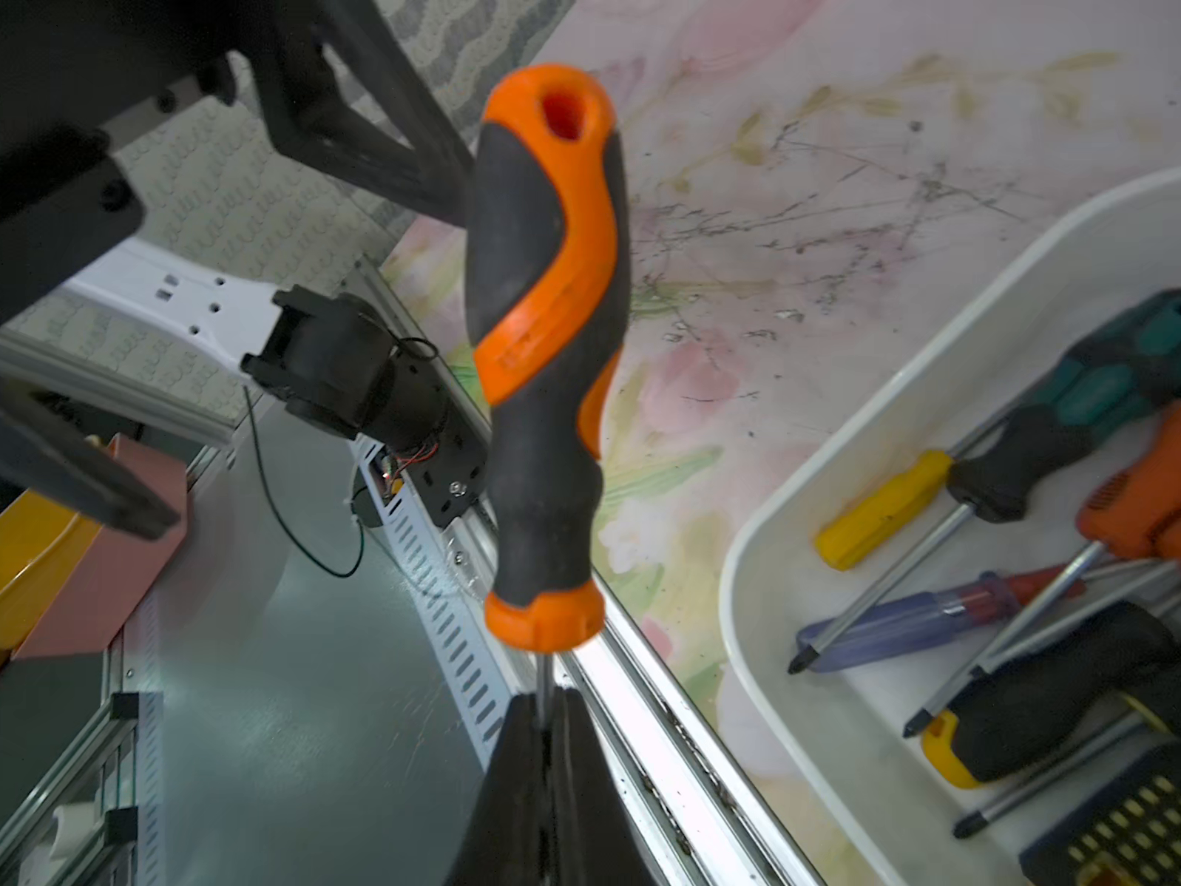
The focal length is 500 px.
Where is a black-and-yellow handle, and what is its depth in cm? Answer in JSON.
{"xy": [549, 256], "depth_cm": 6.6}
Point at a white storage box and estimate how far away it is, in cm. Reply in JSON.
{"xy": [1062, 291], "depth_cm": 21.0}
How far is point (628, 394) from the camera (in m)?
0.352
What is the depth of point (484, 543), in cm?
37.6
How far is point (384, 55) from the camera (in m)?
0.106
